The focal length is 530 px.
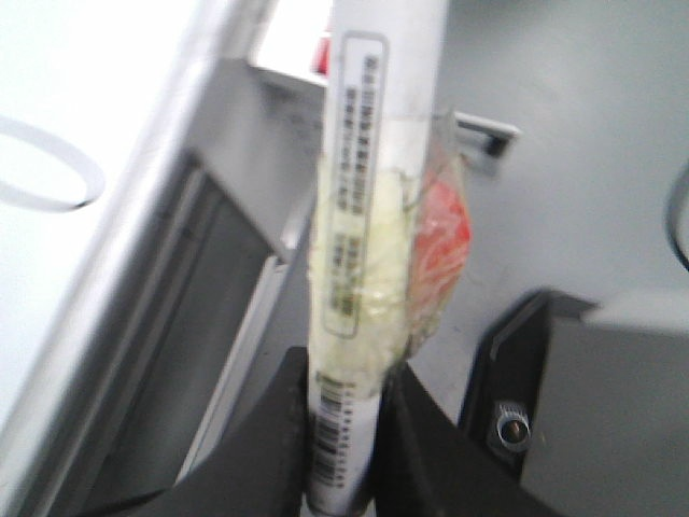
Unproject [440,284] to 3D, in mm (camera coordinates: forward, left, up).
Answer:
(93, -17, -8)

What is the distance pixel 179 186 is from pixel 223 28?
126mm

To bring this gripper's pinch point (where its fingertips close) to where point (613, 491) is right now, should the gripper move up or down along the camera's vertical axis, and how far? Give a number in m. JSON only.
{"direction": "down", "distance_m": 0.250}

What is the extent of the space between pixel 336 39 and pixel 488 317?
1044mm

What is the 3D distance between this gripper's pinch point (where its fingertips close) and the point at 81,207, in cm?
20.7

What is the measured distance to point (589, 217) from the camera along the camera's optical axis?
3.607 ft

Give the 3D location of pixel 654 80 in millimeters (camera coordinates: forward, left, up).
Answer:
(1182, -681, 345)

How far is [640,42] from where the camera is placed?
3.978 feet

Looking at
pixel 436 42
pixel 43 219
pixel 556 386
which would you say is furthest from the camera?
pixel 556 386

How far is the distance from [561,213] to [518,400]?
423 mm

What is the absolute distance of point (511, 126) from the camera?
110.2 cm

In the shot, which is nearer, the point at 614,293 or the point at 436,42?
the point at 436,42

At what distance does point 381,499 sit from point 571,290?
1.058 m

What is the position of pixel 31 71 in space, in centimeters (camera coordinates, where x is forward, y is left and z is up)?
(24.5, 14.3, 7.6)

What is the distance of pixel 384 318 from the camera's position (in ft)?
0.262

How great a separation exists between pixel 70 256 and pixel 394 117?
0.246m

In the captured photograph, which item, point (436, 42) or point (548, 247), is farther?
point (548, 247)

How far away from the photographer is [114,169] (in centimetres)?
27.9

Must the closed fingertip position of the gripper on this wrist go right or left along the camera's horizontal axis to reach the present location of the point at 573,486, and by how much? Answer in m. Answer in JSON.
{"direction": "right", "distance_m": 0.285}

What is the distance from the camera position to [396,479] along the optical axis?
0.267ft

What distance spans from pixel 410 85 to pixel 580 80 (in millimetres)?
1286

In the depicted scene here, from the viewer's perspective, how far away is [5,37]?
0.772 feet

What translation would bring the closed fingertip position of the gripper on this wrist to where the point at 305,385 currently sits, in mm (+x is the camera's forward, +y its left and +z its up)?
(-22, 7, 7)

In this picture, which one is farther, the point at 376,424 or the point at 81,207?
the point at 81,207

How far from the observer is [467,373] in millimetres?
1024

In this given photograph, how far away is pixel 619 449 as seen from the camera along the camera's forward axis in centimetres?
60.7

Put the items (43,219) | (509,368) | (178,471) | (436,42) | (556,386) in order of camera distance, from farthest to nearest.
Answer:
(509,368) > (556,386) > (178,471) > (43,219) > (436,42)
